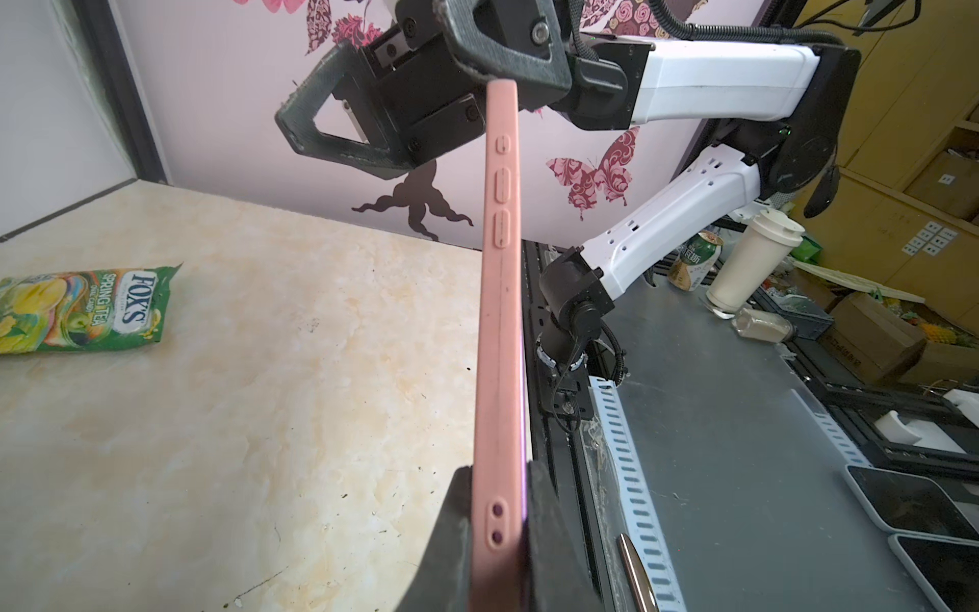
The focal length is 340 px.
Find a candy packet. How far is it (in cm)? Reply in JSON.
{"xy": [100, 309], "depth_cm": 37.6}
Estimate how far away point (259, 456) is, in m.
0.32
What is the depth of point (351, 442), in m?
0.35
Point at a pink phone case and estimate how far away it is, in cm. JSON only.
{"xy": [494, 593], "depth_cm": 6.5}
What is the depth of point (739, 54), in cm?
27.6
